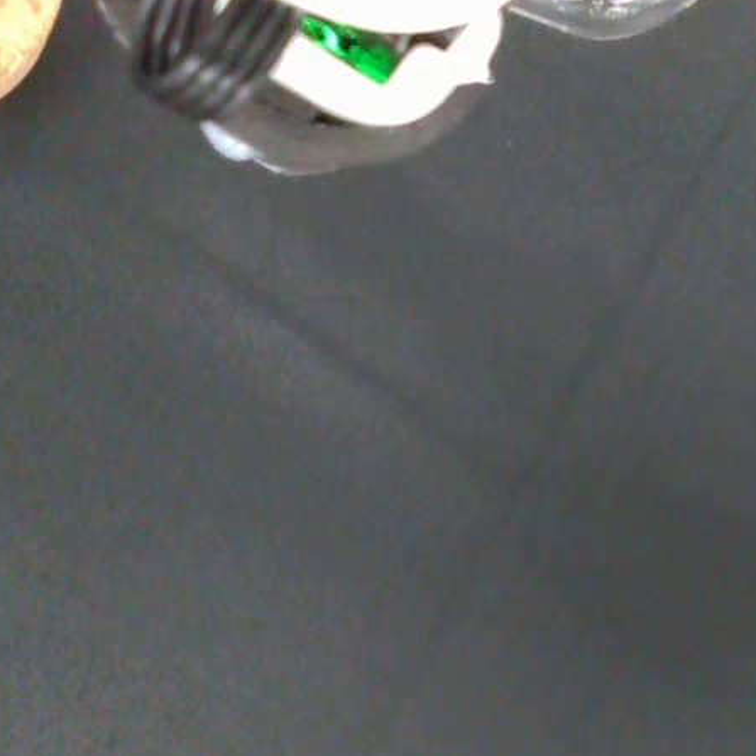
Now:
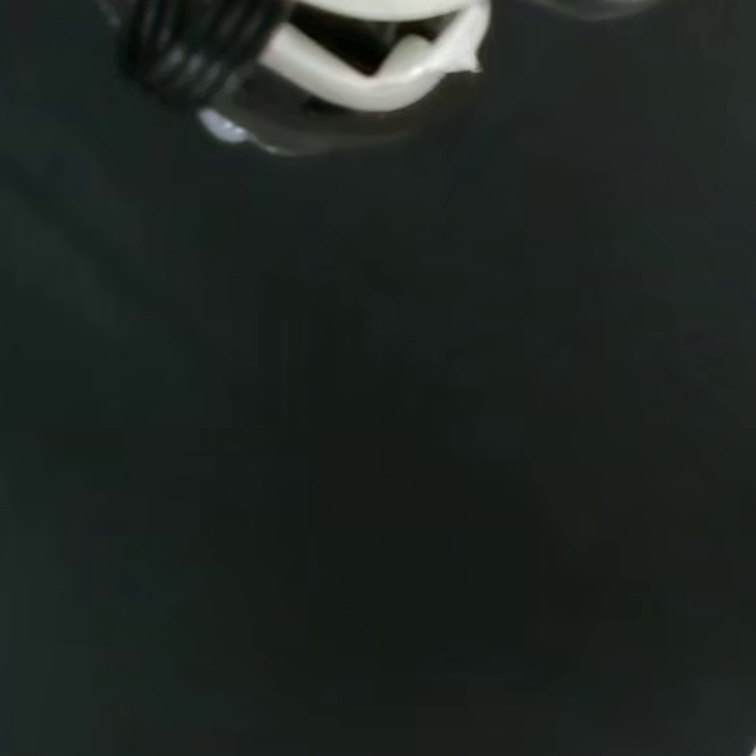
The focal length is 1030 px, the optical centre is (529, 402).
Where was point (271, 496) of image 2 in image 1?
[526, 574]
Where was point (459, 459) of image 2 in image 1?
[723, 513]
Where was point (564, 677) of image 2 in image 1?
out of view
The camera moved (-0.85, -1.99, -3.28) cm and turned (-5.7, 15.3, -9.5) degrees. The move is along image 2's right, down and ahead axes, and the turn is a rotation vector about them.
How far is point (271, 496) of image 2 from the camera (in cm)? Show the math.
Match in image 1: (526, 574)
Lens distortion: small
Corrected for the turn = (526, 574) rotated by (5.7, -15.3, 9.5) degrees = (226, 448)
Parallax in y = 448 - 496 = -48 px
Pixels from centre = 448 - 402 = 46 px
Depth = (focal length · move down - pixels from centre · move ahead) / parallax = (1030 · (-1.99) - 46 · (-3.28)) / (-48) = (-2049.7 - (-150.88)) / (-48) = -1898.82 / (-48) = 39.6 cm
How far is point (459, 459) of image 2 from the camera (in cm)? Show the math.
Match in image 1: (723, 513)
Lens distortion: small
Corrected for the turn = (723, 513) rotated by (5.7, -15.3, 9.5) degrees = (434, 416)
Parallax in y = 416 - 459 = -43 px
Pixels from centre = 416 - 402 = 14 px
Depth = (focal length · move down - pixels from centre · move ahead) / parallax = (1030 · (-1.99) - 14 · (-3.28)) / (-43) = (-2049.7 - (-45.92)) / (-43) = -2003.78 / (-43) = 46.6 cm
